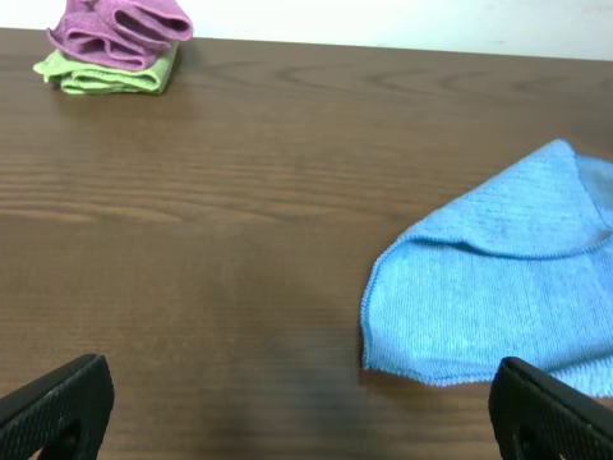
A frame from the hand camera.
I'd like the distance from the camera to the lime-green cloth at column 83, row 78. 16.5 in.
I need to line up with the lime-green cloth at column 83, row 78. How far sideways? Left: 8.6 in.
